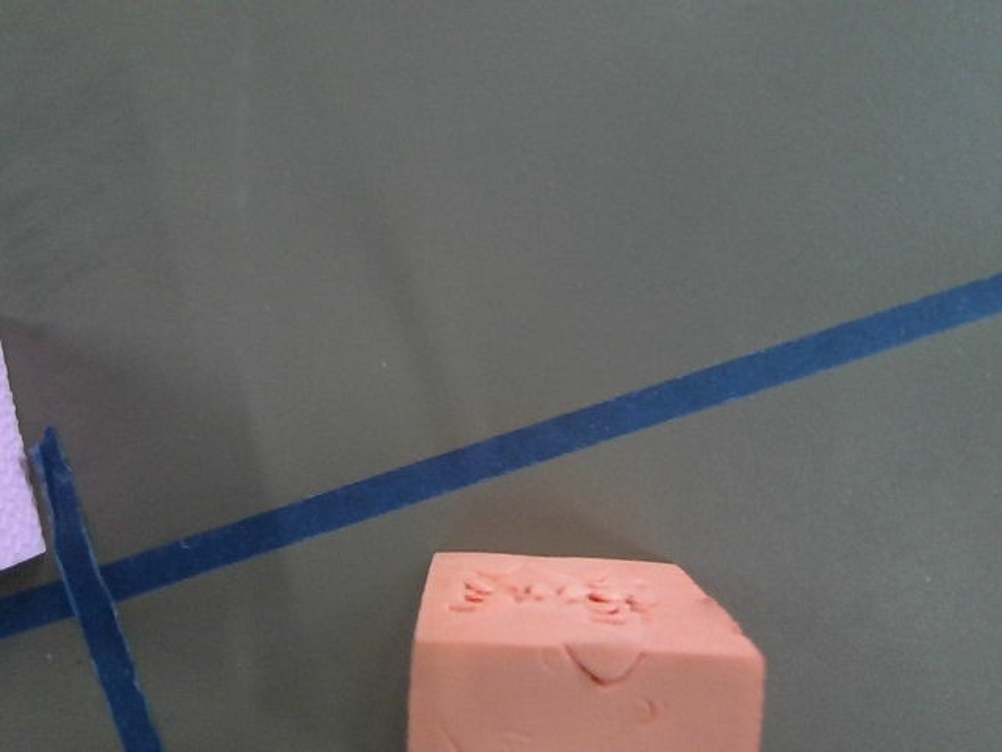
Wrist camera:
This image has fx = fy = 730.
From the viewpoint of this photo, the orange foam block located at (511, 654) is 12.4 centimeters away.
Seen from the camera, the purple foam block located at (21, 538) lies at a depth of 17.1 centimeters.
